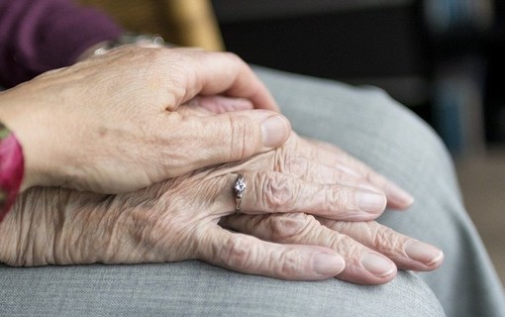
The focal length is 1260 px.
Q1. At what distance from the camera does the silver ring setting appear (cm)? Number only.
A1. 56.5

